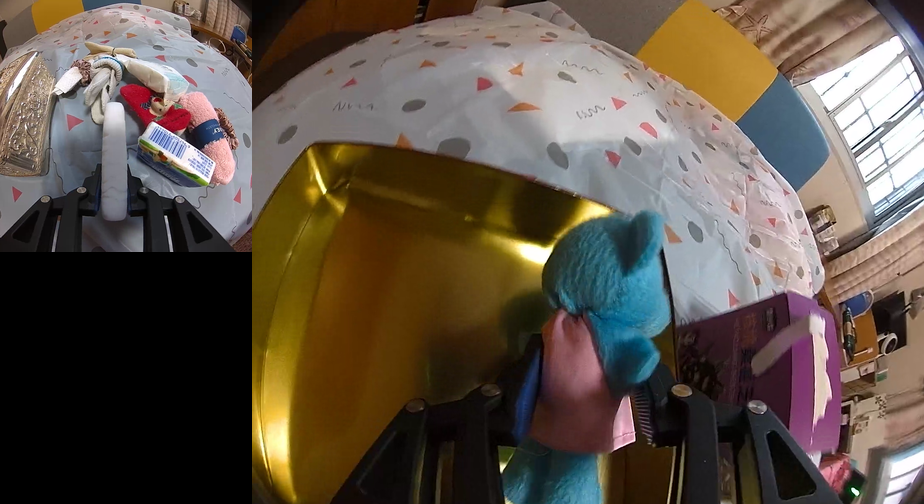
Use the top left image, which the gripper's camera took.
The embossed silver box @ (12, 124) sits 9cm from the camera.
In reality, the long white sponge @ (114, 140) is 2cm wide.
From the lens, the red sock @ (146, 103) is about 15cm away.
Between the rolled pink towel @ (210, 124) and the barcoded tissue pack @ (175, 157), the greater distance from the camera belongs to the rolled pink towel.
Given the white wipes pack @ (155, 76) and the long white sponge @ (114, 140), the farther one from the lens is the white wipes pack.
